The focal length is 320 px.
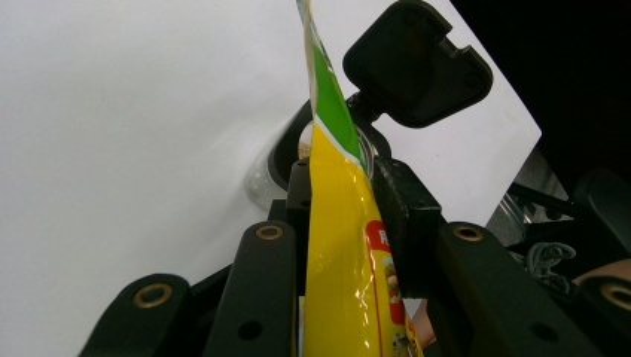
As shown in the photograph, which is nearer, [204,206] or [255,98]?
[204,206]

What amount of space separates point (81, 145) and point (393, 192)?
22.8 cm

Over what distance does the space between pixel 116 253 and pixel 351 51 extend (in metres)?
0.20

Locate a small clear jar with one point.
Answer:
(280, 159)

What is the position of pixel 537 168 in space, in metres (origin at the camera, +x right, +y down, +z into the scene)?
(1.009, -0.040, 1.438)

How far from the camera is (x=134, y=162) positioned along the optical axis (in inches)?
9.18

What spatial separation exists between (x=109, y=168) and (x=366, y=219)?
8.39 inches

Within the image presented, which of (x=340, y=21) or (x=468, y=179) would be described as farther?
(x=468, y=179)

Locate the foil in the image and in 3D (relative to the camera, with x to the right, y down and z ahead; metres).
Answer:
(338, 246), at (0.006, 0.016, 0.077)

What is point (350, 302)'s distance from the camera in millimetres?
70

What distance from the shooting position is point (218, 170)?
0.845 feet

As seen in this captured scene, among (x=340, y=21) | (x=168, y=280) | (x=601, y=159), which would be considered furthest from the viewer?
(x=601, y=159)

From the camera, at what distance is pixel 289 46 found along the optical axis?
311 mm

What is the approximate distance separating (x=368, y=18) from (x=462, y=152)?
0.19 metres

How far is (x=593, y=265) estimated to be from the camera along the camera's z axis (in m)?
0.40

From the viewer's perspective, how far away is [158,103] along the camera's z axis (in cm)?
24.9

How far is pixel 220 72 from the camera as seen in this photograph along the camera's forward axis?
0.28 metres

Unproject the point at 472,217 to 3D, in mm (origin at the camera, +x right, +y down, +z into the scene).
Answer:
(183, 46, 369)

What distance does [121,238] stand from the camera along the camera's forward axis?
22.0 centimetres
